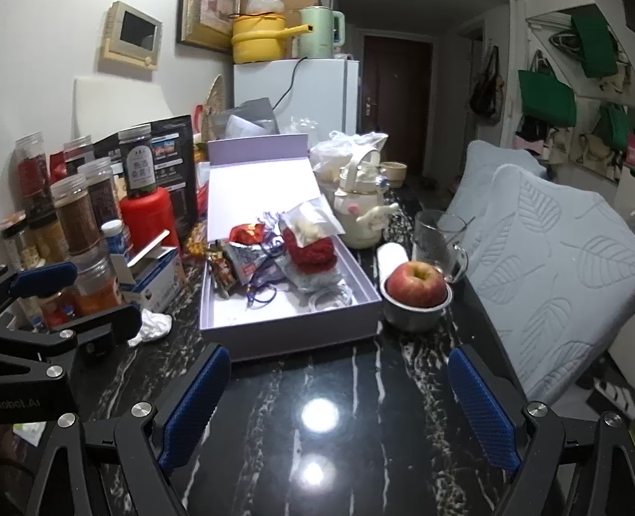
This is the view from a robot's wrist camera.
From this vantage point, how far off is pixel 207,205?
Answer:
0.539 m
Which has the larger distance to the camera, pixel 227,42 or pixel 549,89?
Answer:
Pixel 549,89
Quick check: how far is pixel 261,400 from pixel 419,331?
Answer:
0.217 m
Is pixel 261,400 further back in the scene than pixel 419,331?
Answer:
No
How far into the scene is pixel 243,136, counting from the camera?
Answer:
0.695 m
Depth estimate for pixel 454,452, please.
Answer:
0.227 m
